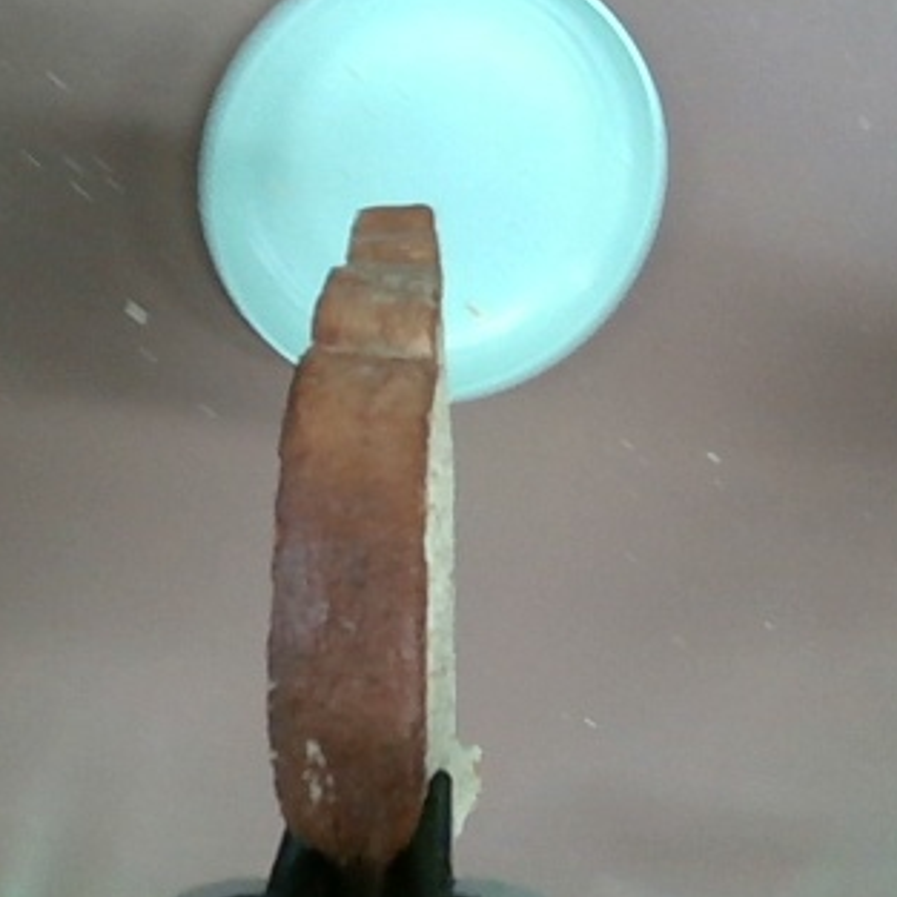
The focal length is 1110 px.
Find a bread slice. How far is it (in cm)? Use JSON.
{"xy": [356, 574], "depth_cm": 12.7}
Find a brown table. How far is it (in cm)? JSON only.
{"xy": [861, 803], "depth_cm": 80.8}
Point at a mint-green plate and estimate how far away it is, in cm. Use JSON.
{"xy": [505, 90], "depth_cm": 47.6}
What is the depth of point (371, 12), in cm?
44.4
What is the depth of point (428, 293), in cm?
16.2
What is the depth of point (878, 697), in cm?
75.3
